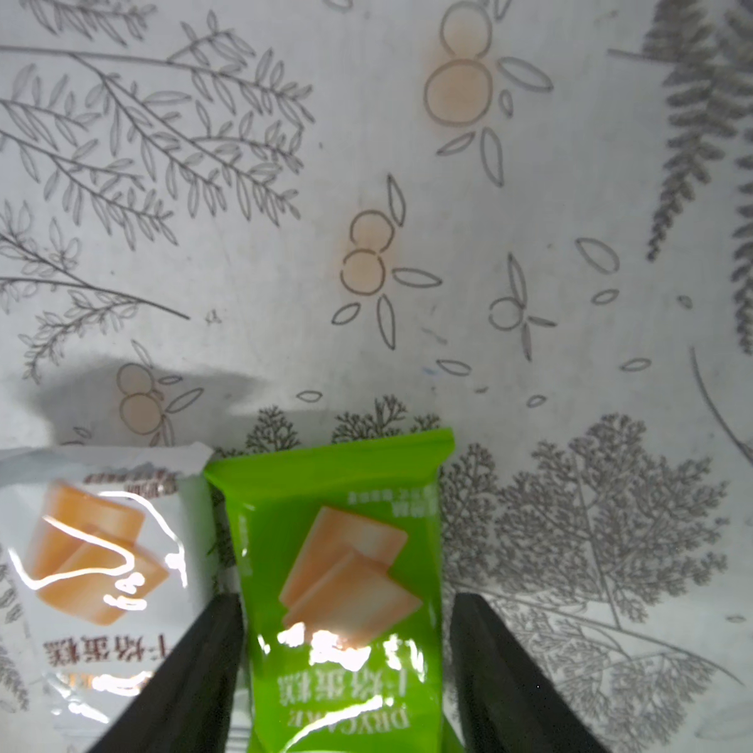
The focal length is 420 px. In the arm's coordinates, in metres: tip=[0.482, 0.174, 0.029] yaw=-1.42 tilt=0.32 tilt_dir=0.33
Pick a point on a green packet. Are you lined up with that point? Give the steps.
Green packet: pixel (333, 513)
Going straight down, the gripper lands at: (348, 617)
Gap right in the picture ≈ -0.002 m
Gap up in the picture ≈ 0.026 m
Picture right, in the arm's axes = (cos(yaw), sin(yaw)) = (cos(-1.42), sin(-1.42)) = (0.150, -0.989)
Picture up, in the arm's axes = (-sin(yaw), cos(yaw)) = (0.989, 0.150)
Move = gap right * picture right + gap up * picture up = -0.002 * (0.150, -0.989) + 0.026 * (0.989, 0.150) = (0.025, 0.006) m
Goal = tip + move = (0.482, 0.174) + (0.025, 0.006) = (0.507, 0.180) m
Distance to move = sqrt(0.025^2 + 0.006^2) = 0.026 m
Lined up (within 0.02 m)? 0.026 >= 0.02, so no
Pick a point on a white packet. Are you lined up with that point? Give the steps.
White packet: pixel (103, 516)
Going straight down, the gripper lands at: (348, 617)
Gap right in the picture ≈ -0.050 m
Gap up in the picture ≈ 0.024 m
Picture right, in the arm's axes = (cos(yaw), sin(yaw)) = (cos(-1.42), sin(-1.42)) = (0.150, -0.989)
Picture up, in the arm's axes = (-sin(yaw), cos(yaw)) = (0.989, 0.150)
Move = gap right * picture right + gap up * picture up = -0.050 * (0.150, -0.989) + 0.024 * (0.989, 0.150) = (0.016, 0.053) m
Goal = tip + move = (0.482, 0.174) + (0.016, 0.053) = (0.498, 0.227) m
Distance to move = sqrt(0.016^2 + 0.053^2) = 0.055 m
Lined up (within 0.02 m)? 0.055 >= 0.02, so no
